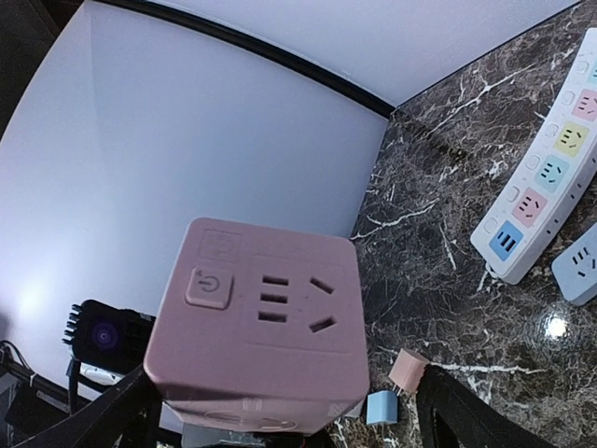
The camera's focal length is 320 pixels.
Of two statements, 'the white power strip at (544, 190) is left of the centre' and 'the white power strip is right of the centre', which is false, the second or the first?
the first
Assuming identical actual sizes, which would cover fewer pixels: the white power strip or the pink adapter block at (257, 347)?
the white power strip
To slide the white power strip toward the centre of the photo, which side of it should you push on, right or left?
right
Making a collage where they overlap and the real depth order is kept, which of the white power strip or the pink adapter block at (257, 347) goes behind?
the white power strip
Which of the pink plug block at (407, 372) or the pink adapter block at (257, 347) does not have the other one to its left, from the camera's view?
the pink adapter block
Scanning the photo from top to bottom, do you reach the pink plug block at (407, 372) before the white power strip?
no
